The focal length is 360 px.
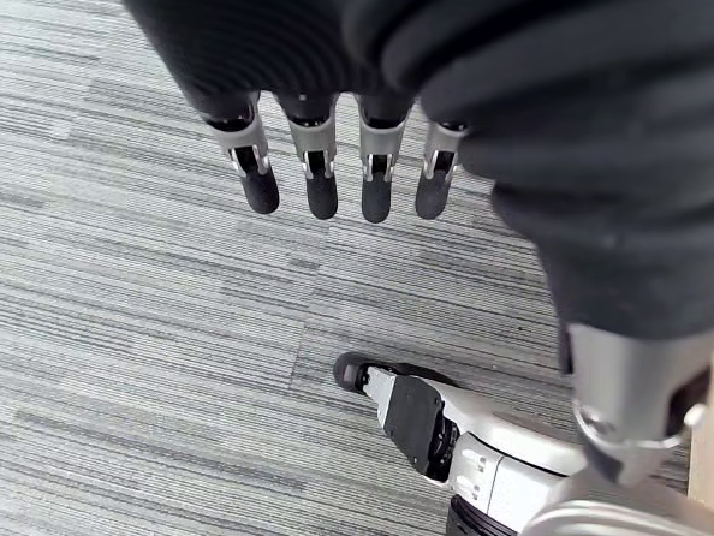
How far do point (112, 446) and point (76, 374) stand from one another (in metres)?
0.12

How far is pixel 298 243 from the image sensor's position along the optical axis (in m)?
0.58

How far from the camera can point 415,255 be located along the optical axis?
1.887 feet

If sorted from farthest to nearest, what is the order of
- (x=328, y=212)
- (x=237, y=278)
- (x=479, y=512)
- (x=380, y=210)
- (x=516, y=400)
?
(x=237, y=278)
(x=516, y=400)
(x=479, y=512)
(x=328, y=212)
(x=380, y=210)

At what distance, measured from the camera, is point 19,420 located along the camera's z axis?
1.749 ft

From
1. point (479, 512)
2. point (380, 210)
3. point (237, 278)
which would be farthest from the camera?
point (237, 278)

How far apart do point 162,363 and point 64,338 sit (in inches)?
6.17

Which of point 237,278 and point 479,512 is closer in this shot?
point 479,512

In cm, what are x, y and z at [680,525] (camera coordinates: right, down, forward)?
(12.0, 9.5, 12.6)

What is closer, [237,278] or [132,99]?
[237,278]

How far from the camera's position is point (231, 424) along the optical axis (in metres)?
0.52

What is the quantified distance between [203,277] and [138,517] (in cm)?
34.2

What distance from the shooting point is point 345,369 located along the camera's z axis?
521mm

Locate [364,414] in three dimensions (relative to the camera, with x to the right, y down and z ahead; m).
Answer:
(0.012, 0.212, 0.522)

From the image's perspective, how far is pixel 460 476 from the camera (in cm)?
25.0

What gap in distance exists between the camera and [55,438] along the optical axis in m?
0.53

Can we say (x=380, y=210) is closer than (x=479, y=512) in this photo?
Yes

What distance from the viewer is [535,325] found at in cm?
54.3

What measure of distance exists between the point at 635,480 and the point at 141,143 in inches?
29.32

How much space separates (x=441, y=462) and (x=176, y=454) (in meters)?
0.42

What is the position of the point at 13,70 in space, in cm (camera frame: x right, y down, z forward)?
(-61.7, -35.5, 68.0)

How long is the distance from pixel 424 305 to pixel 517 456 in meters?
0.34

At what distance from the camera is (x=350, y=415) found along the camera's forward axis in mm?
522
